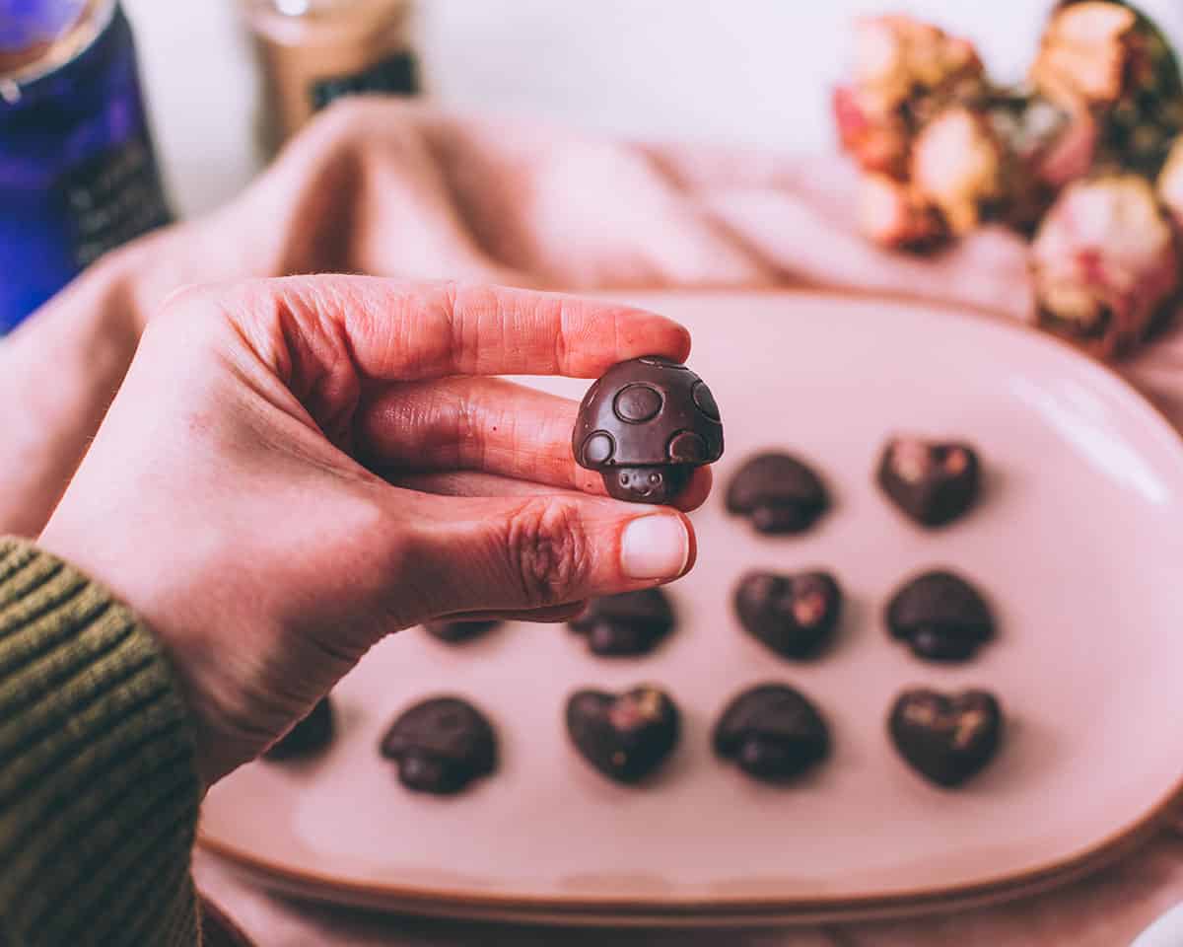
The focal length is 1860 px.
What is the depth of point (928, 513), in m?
0.401
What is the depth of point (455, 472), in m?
0.347
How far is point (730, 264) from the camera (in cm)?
44.4
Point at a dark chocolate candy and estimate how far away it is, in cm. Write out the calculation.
Pixel: (647, 428)
Edge pixels: (584, 467), (710, 390)
Apparent span = sqrt((710 - 584)^2 + (467 - 390)^2) = 148 px
Real span ≈ 2.4 cm
Depth = focal length * real span / apparent span = 1860 * 2.4 / 148 = 30.2 cm
